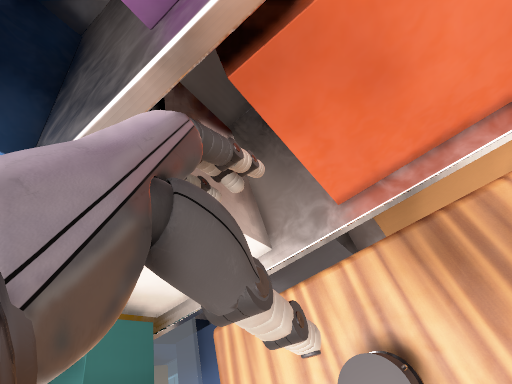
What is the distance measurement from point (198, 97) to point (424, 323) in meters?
0.79

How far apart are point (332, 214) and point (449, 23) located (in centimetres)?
36.4

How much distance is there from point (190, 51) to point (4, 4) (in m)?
0.48

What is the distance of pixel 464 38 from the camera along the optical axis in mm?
352

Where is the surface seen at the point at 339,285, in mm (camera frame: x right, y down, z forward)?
(124, 139, 396)

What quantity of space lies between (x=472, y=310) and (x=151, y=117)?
38.6 cm

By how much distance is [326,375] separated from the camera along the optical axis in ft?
1.17

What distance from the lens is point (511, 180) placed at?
33.3cm

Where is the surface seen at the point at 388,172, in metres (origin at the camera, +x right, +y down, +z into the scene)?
(0.266, -0.039, 0.535)

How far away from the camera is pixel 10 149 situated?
32.2cm

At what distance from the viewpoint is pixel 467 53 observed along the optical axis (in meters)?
0.37

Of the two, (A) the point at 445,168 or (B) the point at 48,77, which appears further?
(A) the point at 445,168

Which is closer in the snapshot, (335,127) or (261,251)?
(335,127)

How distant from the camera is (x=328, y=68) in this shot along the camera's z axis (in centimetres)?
33.2

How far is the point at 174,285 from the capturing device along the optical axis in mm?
83

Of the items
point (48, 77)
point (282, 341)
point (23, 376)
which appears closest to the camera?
point (23, 376)

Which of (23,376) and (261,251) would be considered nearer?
(23,376)

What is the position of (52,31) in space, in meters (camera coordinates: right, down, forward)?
(-0.402, -0.317, 0.527)

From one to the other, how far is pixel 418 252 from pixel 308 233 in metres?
0.26

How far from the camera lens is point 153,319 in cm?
74.8

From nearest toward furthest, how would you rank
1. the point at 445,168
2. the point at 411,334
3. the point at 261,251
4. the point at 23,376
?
the point at 23,376, the point at 411,334, the point at 445,168, the point at 261,251

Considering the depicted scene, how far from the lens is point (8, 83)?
14.70 inches

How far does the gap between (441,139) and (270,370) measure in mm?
501
